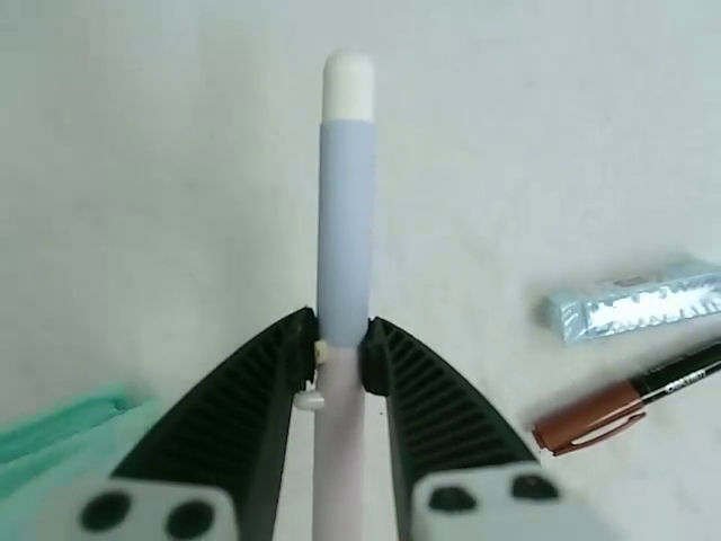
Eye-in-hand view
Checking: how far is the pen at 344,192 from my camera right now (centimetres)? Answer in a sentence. The pen at 344,192 appears at a camera distance of 13.1 centimetres.
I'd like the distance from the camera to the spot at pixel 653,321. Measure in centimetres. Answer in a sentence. The camera sees the spot at pixel 653,321 at a depth of 19.5 centimetres.
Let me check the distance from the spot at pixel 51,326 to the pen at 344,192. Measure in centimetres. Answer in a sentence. A straight line from the spot at pixel 51,326 to the pen at 344,192 would be 16.4 centimetres long.
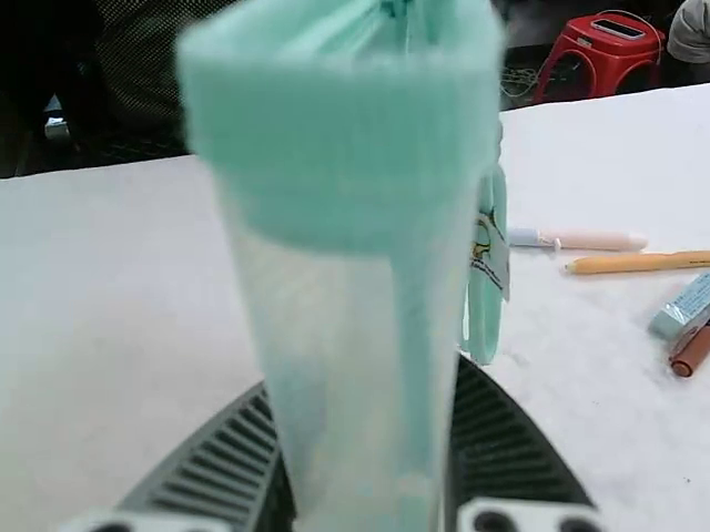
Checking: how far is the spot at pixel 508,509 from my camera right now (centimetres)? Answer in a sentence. The spot at pixel 508,509 appears at a camera distance of 8.9 centimetres.
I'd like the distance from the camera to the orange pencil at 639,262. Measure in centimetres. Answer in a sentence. The camera sees the orange pencil at 639,262 at a depth of 29.5 centimetres.
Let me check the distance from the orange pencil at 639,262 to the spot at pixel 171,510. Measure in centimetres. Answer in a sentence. A straight line from the orange pencil at 639,262 to the spot at pixel 171,510 would be 28.7 centimetres long.
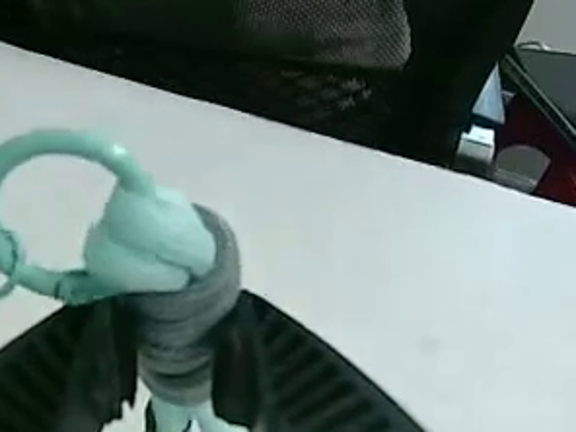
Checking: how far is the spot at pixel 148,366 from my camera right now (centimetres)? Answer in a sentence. The spot at pixel 148,366 appears at a camera distance of 13.8 centimetres.
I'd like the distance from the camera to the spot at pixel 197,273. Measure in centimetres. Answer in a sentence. The camera sees the spot at pixel 197,273 at a depth of 12.7 centimetres.
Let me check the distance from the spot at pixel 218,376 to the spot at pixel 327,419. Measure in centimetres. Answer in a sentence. A straight line from the spot at pixel 218,376 to the spot at pixel 327,419 would be 2.9 centimetres long.
